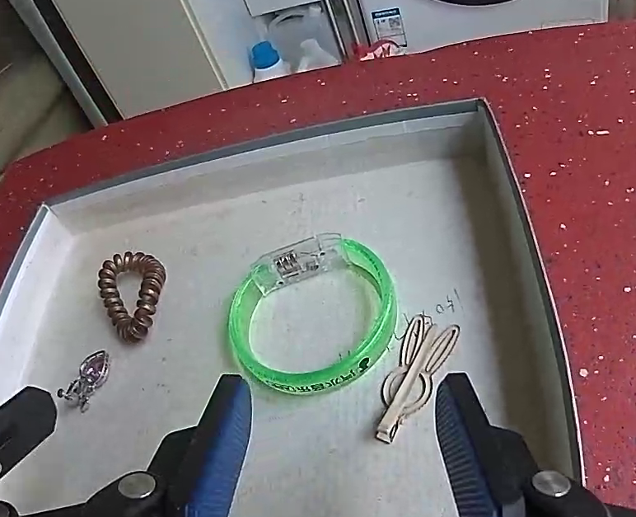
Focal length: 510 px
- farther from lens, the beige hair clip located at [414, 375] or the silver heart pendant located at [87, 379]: the silver heart pendant
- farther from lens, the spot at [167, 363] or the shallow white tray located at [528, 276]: the spot at [167, 363]
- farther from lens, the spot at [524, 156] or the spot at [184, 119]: the spot at [184, 119]
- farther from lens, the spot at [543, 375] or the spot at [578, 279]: the spot at [578, 279]
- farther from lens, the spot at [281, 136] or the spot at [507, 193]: the spot at [281, 136]
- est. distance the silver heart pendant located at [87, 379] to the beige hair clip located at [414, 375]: 168mm
